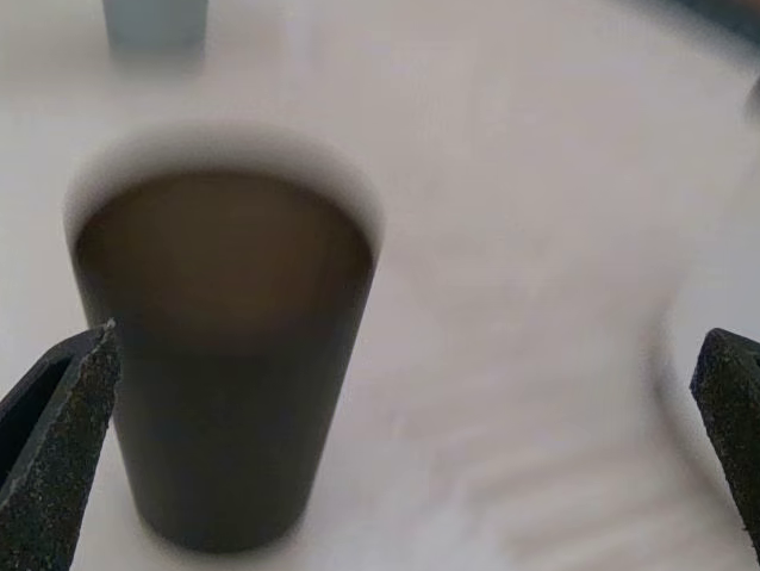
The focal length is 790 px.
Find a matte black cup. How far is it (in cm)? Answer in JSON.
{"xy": [224, 253], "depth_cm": 20.1}
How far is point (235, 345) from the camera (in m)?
0.184
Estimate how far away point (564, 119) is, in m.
0.494
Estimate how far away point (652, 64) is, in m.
0.545
